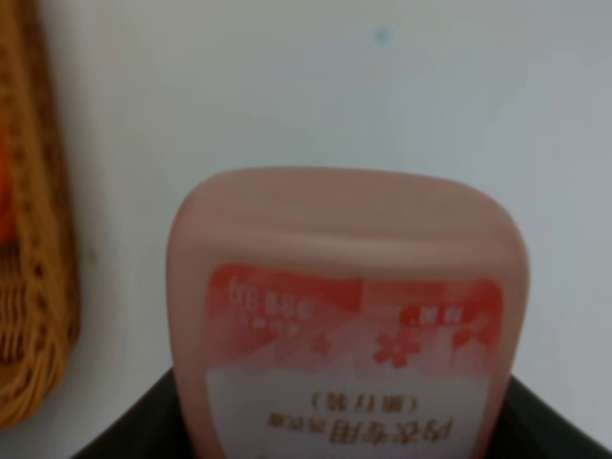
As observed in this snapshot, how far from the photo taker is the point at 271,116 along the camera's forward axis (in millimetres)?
257

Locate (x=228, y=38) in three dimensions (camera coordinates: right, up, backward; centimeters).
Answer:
(-3.4, 8.4, -26.3)

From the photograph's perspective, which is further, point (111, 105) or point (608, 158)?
point (111, 105)

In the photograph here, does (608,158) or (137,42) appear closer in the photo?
(608,158)

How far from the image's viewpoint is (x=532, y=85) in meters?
0.227

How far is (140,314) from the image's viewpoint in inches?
10.76

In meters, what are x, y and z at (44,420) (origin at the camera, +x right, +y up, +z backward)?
(-0.126, -0.094, -0.285)

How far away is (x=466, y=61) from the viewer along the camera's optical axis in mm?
234

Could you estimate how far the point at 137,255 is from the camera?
274 millimetres

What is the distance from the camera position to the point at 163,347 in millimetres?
269

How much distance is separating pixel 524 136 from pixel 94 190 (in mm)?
194

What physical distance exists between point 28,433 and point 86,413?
0.035m

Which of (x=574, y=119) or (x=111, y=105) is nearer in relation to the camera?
(x=574, y=119)

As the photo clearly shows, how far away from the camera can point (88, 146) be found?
28.1 centimetres

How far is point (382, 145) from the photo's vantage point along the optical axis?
243mm

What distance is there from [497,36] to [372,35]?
1.96 inches

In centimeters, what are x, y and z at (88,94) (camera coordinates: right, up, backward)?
(-10.4, 6.3, -28.2)

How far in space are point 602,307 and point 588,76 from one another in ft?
0.286

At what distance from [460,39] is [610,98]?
0.060 m

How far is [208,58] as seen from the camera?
0.265m

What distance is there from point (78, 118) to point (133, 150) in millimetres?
34
